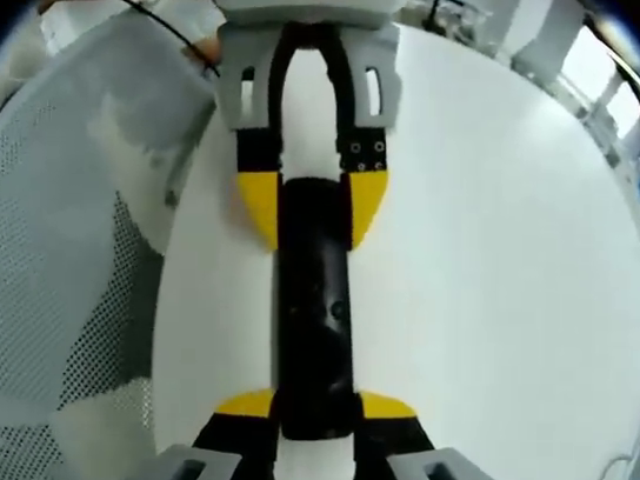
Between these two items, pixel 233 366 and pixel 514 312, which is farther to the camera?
pixel 514 312

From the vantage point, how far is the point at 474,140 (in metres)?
0.236

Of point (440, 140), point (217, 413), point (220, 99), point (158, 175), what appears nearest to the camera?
point (217, 413)

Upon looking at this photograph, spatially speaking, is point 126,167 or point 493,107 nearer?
point 493,107

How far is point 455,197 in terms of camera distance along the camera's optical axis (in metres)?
0.196

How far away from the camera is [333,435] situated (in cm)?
9.8

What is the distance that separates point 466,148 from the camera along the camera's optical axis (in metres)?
0.227

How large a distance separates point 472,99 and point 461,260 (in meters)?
0.288

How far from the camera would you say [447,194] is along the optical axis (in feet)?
0.643

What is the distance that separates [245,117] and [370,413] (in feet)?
0.482

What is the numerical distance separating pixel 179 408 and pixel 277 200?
14.7 centimetres

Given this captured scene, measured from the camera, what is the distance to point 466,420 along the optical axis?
4.80 inches

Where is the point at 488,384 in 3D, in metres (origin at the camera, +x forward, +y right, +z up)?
(0.133, 0.131, -0.104)

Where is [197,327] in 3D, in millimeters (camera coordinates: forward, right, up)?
(137, -78, -54)

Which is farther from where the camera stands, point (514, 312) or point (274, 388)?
point (514, 312)

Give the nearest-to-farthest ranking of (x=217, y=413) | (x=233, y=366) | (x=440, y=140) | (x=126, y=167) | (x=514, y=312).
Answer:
(x=217, y=413)
(x=233, y=366)
(x=514, y=312)
(x=440, y=140)
(x=126, y=167)

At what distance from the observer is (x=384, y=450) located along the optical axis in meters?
0.053

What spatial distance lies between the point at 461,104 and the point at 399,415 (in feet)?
1.205

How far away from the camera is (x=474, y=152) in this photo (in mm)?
226

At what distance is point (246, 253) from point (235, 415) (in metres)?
0.104

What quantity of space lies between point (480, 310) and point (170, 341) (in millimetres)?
224

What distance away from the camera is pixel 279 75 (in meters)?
0.114

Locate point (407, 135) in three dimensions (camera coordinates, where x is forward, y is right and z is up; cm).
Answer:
(22.3, 8.7, 10.6)
